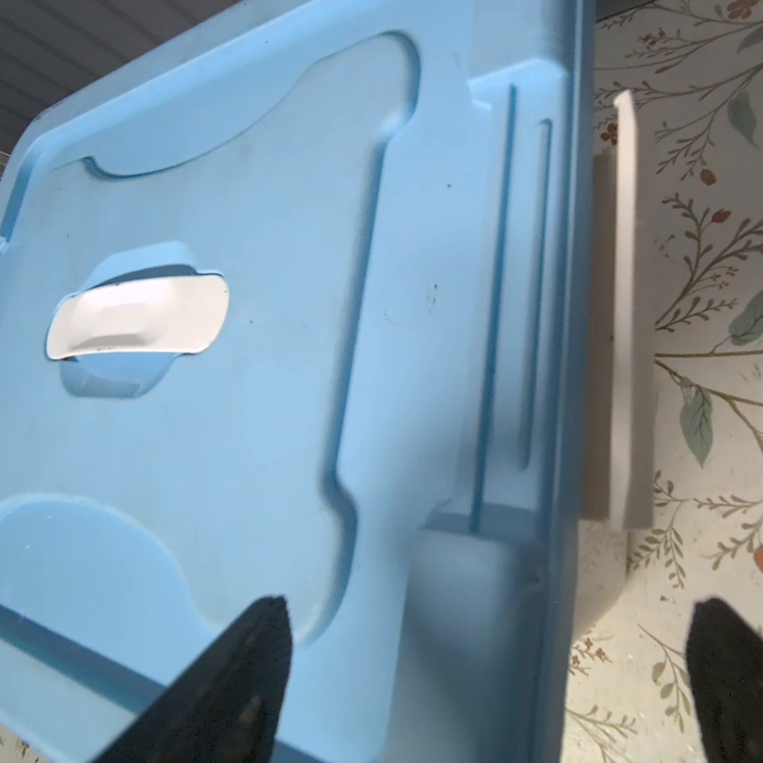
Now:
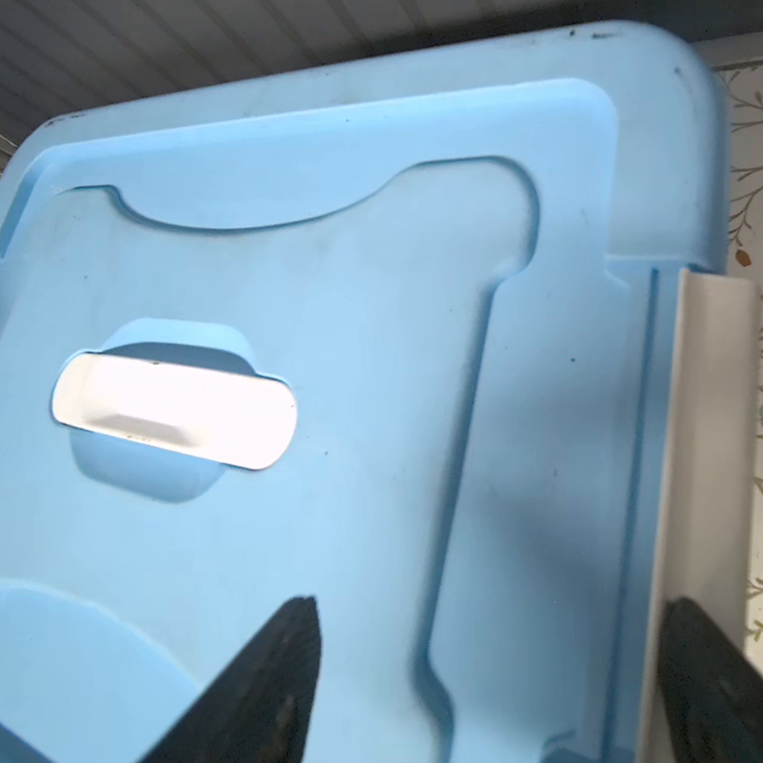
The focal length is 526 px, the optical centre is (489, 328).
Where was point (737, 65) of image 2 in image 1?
out of view
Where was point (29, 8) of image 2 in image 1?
[56, 52]
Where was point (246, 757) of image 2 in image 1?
on the gripper
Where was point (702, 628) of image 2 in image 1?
on the gripper
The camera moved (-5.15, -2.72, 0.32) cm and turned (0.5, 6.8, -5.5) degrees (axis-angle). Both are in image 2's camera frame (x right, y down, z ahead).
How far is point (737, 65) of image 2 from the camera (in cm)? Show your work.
In image 1: out of view, so can't triangulate
Depth ≈ 33.5 cm
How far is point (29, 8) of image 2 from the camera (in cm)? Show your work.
In image 1: (56, 52)
Lens distortion: small, but non-square pixels can throw off triangulation
Depth ≈ 45.3 cm
